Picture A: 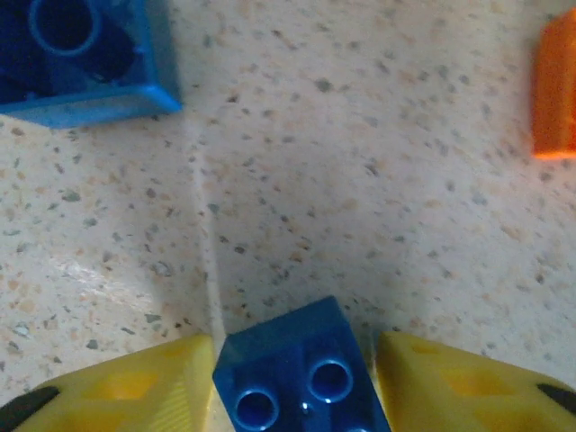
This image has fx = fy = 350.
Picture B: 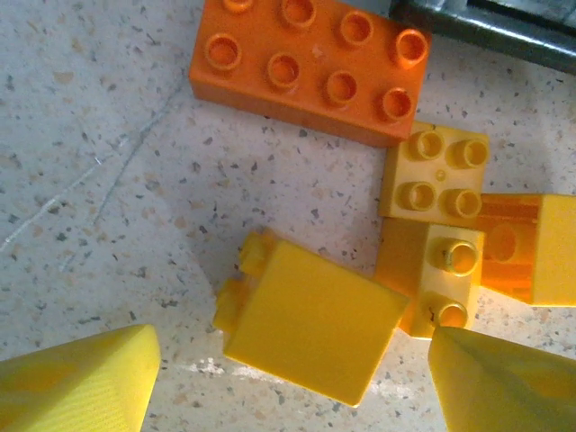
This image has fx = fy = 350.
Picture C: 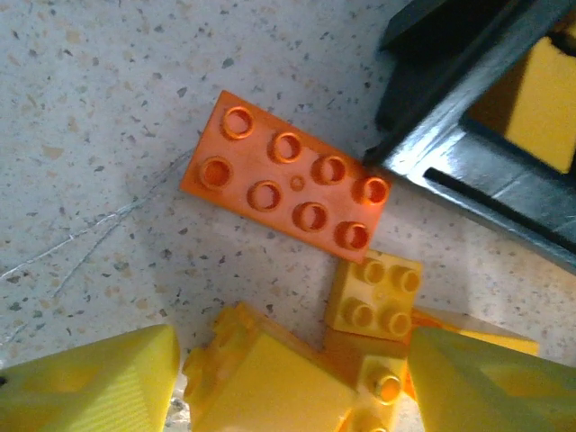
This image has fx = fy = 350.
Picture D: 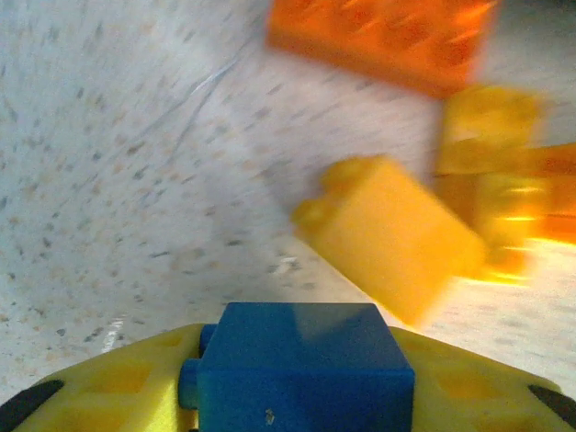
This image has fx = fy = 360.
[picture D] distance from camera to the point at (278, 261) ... 0.12 m
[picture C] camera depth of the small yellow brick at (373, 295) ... 0.13 m
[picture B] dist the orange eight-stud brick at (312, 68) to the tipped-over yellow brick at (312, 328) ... 0.07 m
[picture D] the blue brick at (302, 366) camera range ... 0.07 m
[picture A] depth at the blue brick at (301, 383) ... 0.07 m
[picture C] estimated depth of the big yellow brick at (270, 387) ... 0.10 m
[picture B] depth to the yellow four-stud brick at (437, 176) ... 0.11 m
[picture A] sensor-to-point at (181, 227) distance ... 0.09 m
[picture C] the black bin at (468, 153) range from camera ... 0.10 m
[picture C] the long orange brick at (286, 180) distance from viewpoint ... 0.11 m
